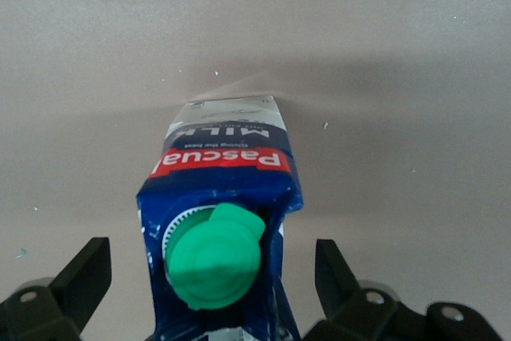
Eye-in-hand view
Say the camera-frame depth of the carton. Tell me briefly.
About 14 cm.
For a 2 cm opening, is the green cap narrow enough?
No.
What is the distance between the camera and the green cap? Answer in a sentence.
Its depth is about 11 cm.
